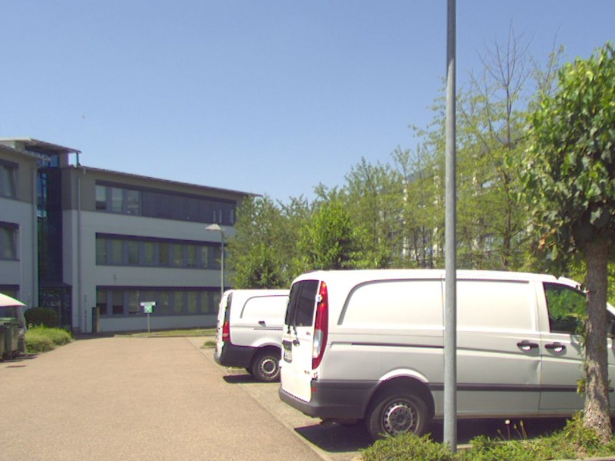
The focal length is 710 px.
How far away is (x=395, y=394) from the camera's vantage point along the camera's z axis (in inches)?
288

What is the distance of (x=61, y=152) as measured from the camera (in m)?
44.6

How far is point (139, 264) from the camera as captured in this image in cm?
4740

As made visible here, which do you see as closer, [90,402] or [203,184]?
[90,402]

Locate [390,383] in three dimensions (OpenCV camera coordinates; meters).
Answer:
(0.89, 1.58, 7.42)

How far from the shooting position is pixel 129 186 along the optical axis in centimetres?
4715

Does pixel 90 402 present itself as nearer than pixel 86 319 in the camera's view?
Yes

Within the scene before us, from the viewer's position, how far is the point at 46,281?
42464 mm

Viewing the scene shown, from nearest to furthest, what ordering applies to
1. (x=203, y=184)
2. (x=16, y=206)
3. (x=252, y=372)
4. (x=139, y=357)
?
(x=252, y=372) → (x=139, y=357) → (x=16, y=206) → (x=203, y=184)

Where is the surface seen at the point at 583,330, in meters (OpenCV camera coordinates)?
(3.09, 1.08, 7.77)

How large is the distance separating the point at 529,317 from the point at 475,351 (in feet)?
2.55

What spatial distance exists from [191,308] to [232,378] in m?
36.7

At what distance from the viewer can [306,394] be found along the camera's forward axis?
24.1ft

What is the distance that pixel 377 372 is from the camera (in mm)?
7246

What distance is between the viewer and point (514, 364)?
7609mm

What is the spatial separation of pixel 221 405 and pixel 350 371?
13.7ft

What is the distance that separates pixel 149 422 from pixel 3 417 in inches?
92.0

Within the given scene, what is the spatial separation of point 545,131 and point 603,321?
1870mm

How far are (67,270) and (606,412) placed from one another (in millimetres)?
40608

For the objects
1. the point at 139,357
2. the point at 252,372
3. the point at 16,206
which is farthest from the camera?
the point at 16,206

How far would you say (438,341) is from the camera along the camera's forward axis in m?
7.43

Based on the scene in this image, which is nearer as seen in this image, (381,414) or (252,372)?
(381,414)

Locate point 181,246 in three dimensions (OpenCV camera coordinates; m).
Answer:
(-8.79, 1.20, 50.49)
